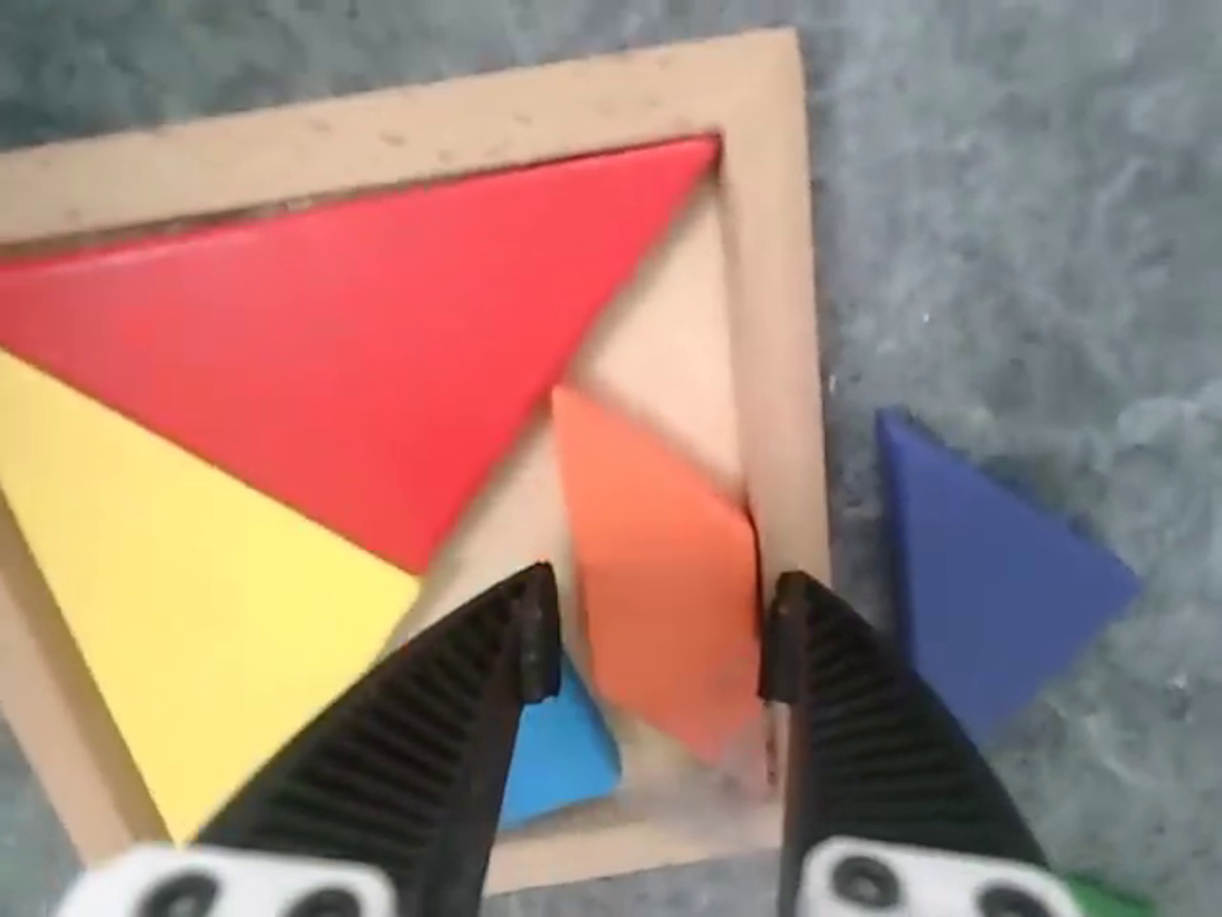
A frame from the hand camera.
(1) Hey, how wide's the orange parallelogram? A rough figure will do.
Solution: 0.03 m
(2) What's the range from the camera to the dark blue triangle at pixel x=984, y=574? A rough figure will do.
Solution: 0.13 m
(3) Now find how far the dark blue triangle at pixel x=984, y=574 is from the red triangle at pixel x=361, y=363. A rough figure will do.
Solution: 0.10 m
